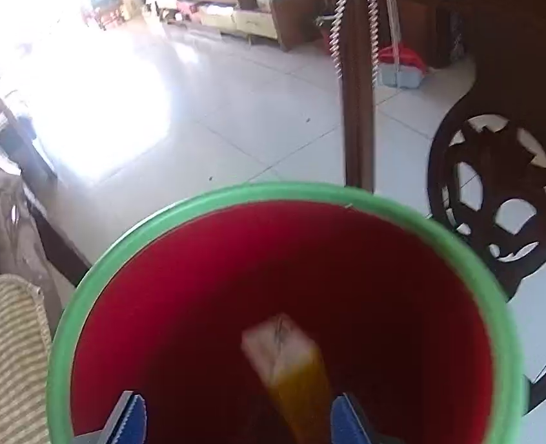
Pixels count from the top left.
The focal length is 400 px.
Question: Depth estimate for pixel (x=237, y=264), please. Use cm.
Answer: Somewhere near 29.0 cm.

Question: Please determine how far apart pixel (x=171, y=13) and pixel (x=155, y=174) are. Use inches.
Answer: I get 91.4 in.

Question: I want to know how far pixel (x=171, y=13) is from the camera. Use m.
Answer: 3.209 m.

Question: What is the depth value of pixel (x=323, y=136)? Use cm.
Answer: Roughly 163.2 cm.

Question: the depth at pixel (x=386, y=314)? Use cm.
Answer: 27.6 cm or so.

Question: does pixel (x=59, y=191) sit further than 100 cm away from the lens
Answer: yes

